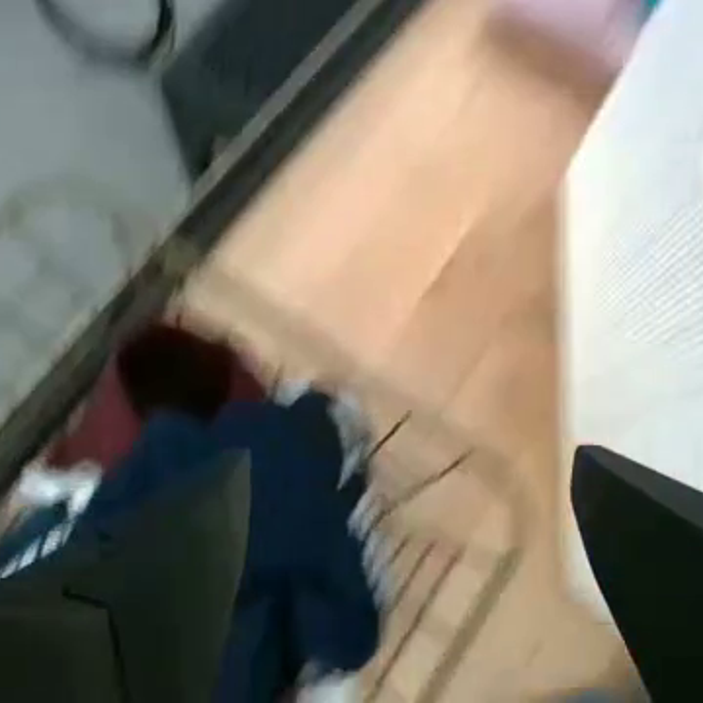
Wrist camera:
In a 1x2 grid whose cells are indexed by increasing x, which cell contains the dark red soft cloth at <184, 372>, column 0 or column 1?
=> column 0
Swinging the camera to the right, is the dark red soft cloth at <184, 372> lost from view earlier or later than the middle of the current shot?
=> earlier
